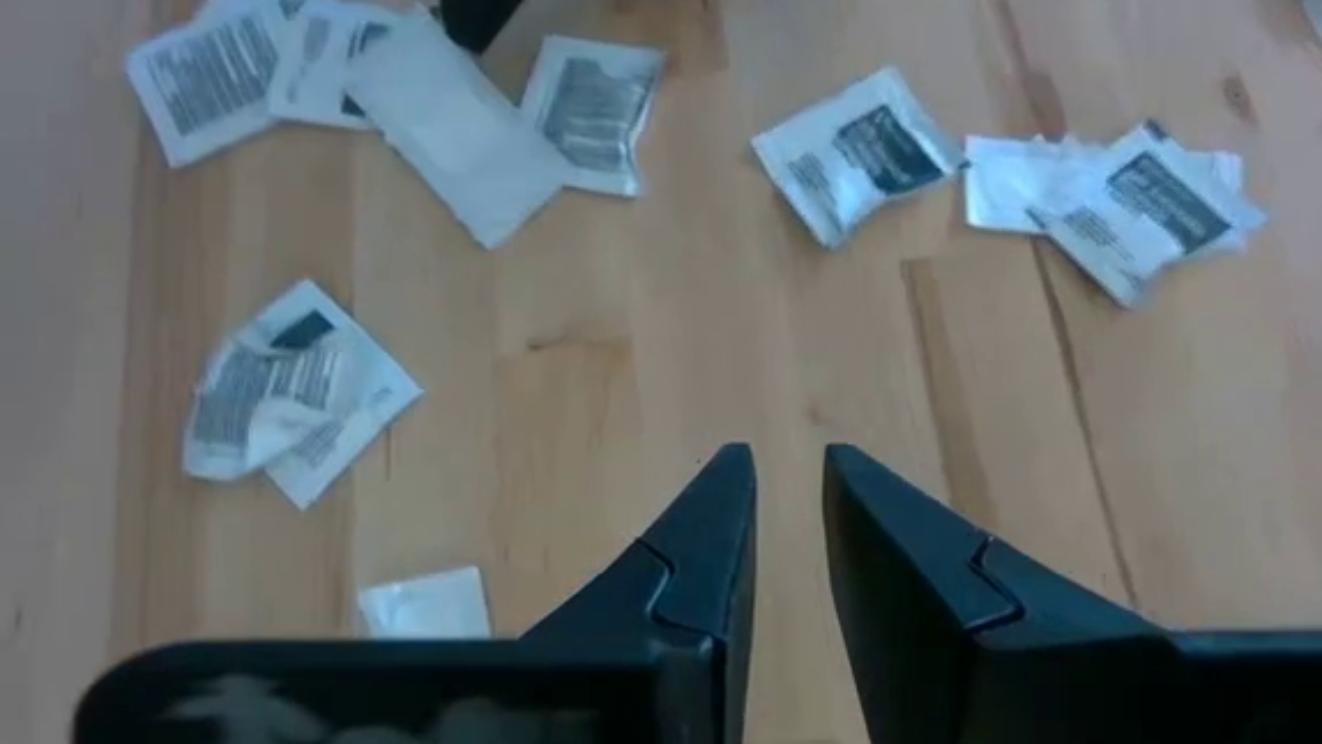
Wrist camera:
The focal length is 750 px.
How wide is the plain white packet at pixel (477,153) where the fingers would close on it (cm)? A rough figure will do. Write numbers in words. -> four centimetres
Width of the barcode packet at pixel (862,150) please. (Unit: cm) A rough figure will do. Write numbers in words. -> six centimetres
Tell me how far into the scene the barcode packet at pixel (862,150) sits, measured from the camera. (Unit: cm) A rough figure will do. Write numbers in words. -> twenty-five centimetres
